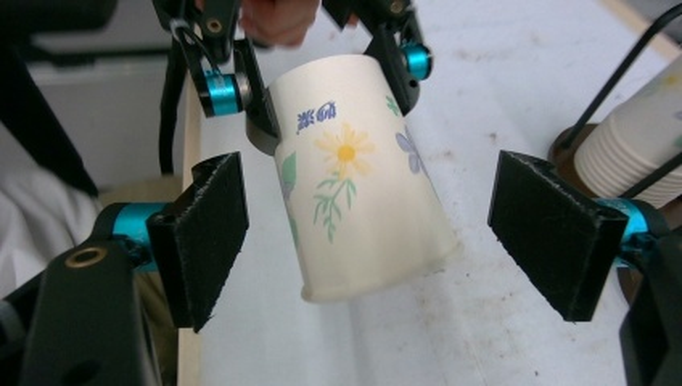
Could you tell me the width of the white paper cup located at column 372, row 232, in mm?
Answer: 50 mm
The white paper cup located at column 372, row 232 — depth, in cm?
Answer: 11.5 cm
